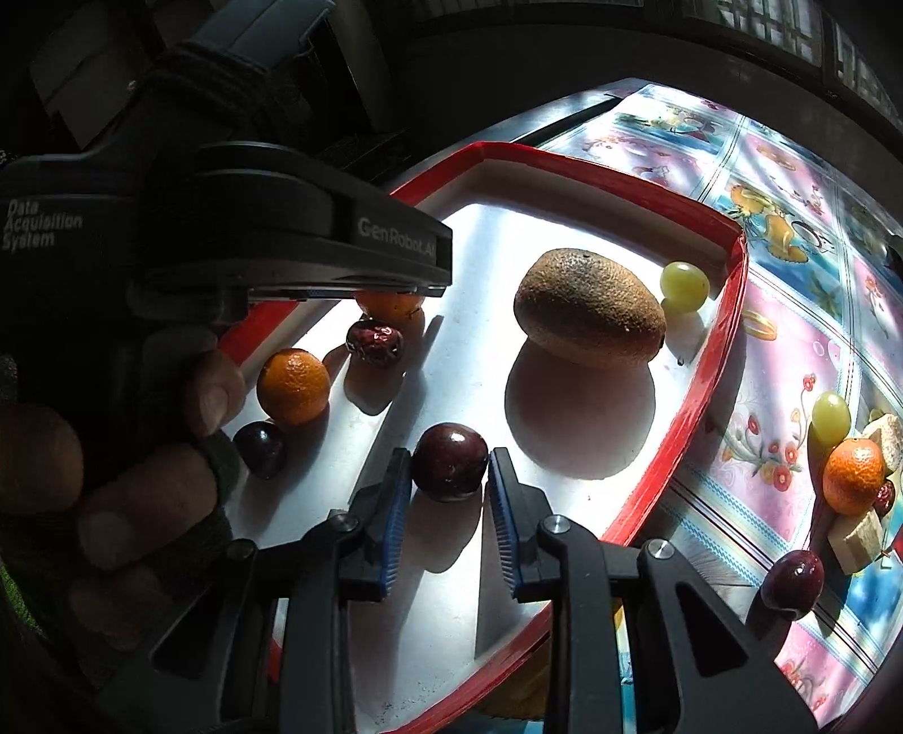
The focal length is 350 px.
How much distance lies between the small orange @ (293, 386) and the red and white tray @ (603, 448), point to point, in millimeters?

It's about 129 millimetres.

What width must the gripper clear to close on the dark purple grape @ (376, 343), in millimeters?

I'd estimate 20 millimetres.

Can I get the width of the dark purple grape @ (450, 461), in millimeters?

roughly 25 millimetres

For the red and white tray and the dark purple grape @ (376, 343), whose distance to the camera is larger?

The dark purple grape is more distant.

